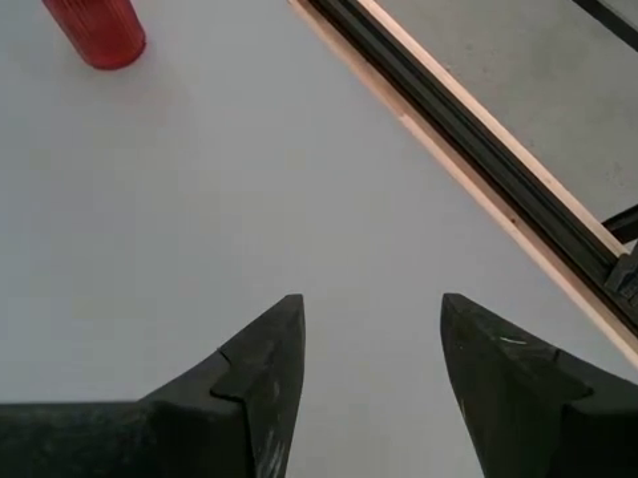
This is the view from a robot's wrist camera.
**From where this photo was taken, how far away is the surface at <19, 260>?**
about 289 millimeters

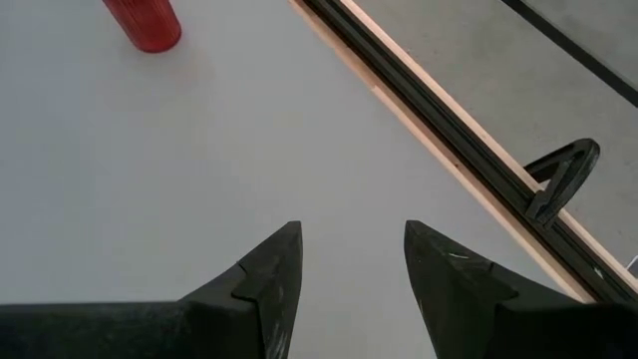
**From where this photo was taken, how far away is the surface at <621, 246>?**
about 1185 millimeters

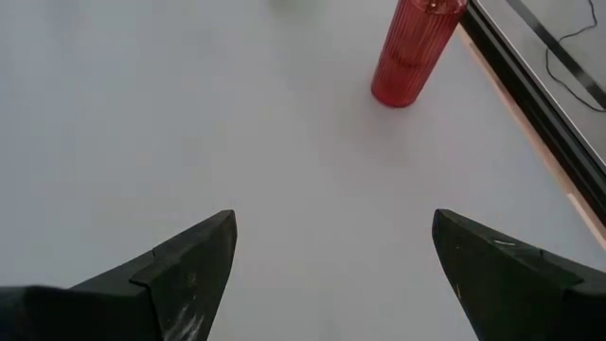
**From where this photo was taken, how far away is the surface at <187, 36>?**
about 363 millimeters

